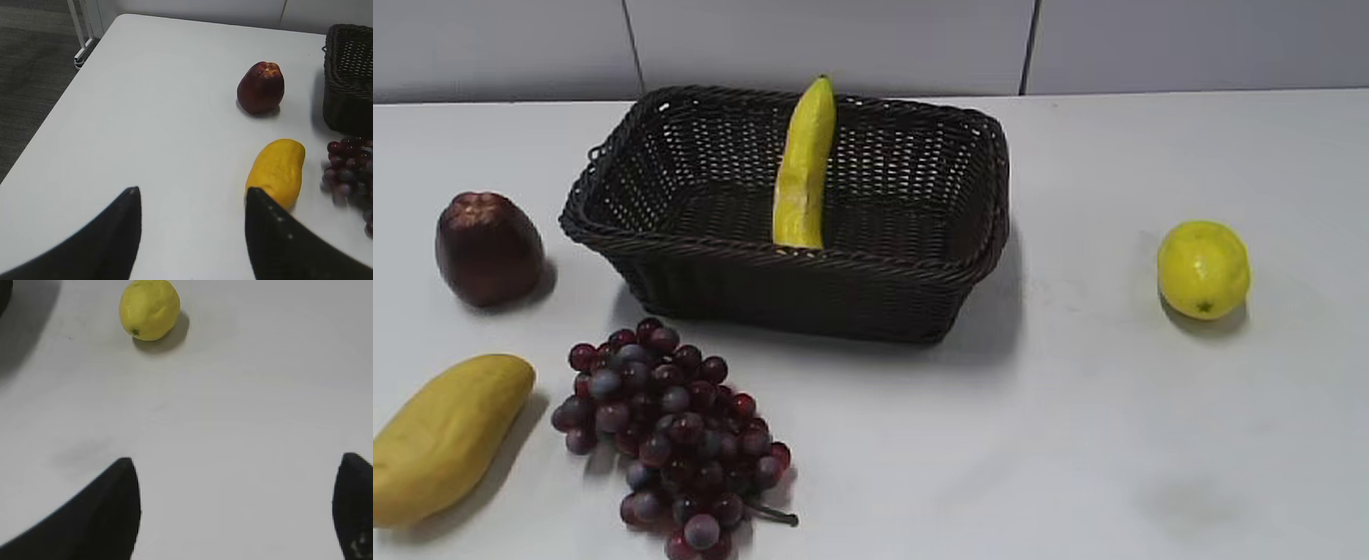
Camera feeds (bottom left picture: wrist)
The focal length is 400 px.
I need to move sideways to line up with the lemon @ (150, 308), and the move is 82 mm to the left.
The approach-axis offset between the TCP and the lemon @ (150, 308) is 298 mm.
